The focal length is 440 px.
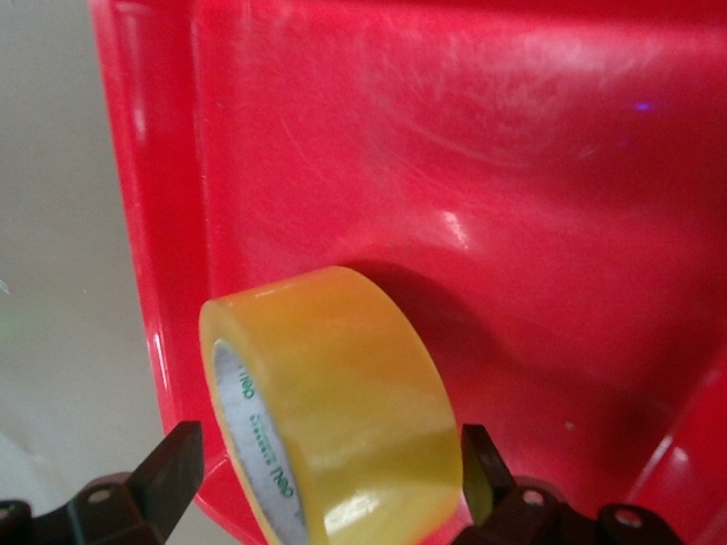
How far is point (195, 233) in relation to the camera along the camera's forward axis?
22.7 cm

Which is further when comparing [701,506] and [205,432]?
[205,432]

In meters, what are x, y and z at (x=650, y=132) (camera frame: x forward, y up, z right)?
(0.118, 0.039, 0.077)

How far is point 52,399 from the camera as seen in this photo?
18.26 inches

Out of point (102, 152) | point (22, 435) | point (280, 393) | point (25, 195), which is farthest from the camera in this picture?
point (22, 435)

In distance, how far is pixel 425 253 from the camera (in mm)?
168

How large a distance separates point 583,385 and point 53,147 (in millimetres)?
327

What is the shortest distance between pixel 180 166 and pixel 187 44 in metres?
0.053

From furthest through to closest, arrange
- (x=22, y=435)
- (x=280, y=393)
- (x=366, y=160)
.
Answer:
(x=22, y=435), (x=366, y=160), (x=280, y=393)

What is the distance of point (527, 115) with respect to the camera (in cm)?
13.2

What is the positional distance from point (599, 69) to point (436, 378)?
9.7 cm

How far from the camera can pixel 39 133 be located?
0.282 metres

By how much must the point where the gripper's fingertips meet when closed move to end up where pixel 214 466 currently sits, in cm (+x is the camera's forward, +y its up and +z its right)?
(14.0, -7.4, -9.5)

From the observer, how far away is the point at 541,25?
0.121m

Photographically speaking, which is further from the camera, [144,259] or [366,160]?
[144,259]

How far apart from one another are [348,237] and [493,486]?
0.353 ft

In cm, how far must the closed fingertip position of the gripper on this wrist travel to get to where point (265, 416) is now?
3.9

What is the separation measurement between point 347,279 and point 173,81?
123mm

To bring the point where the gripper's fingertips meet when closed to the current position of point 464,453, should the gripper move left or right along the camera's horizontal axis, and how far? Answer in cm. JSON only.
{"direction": "right", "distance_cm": 4.3}

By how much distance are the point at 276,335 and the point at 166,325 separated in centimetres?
14.2

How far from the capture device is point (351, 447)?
0.114 m

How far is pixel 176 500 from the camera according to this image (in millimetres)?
128

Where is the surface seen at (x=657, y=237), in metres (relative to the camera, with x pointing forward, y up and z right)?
(0.126, 0.011, 0.084)

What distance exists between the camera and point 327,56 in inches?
6.24

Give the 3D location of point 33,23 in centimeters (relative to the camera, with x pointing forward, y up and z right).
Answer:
(24.1, 13.9, -18.4)

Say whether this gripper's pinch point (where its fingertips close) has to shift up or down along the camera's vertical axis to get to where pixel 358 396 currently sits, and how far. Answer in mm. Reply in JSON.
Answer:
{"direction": "up", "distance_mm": 26}

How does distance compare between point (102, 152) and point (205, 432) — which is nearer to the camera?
point (102, 152)
